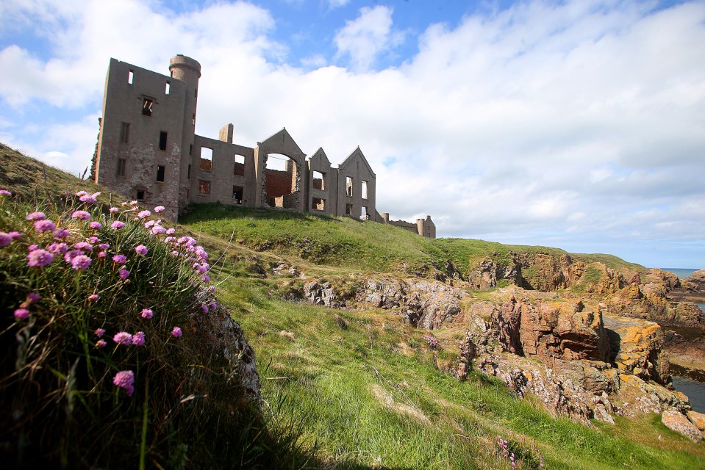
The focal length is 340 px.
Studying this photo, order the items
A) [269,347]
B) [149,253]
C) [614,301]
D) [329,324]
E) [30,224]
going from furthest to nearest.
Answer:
[614,301]
[329,324]
[269,347]
[149,253]
[30,224]

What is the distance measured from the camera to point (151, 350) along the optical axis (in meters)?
2.44

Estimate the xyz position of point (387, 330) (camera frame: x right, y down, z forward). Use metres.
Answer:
(1.32, 3.57, 12.61)

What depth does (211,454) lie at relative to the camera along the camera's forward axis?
2402mm

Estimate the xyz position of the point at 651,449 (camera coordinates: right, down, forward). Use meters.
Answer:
(8.61, 6.19, 9.66)

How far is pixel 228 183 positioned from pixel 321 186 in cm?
1227

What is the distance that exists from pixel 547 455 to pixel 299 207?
113 ft

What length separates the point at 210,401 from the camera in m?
2.80

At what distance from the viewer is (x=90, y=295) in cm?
229

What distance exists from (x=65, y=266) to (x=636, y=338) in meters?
20.5

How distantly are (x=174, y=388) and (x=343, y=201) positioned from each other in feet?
135

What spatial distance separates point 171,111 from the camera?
29.0 metres

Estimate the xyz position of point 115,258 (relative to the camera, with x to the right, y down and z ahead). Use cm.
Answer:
(-180, 18, 255)

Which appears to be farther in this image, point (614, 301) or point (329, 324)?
point (614, 301)

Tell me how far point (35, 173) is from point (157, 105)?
50.1ft

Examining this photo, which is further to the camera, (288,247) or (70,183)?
(288,247)

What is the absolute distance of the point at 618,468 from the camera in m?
8.30

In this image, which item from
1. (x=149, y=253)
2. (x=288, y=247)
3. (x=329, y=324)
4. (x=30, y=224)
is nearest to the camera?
(x=30, y=224)

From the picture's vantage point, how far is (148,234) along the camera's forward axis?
348 centimetres

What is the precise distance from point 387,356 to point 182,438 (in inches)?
334

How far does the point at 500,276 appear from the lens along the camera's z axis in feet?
117

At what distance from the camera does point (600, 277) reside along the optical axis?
35531mm

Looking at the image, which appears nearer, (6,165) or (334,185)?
(6,165)
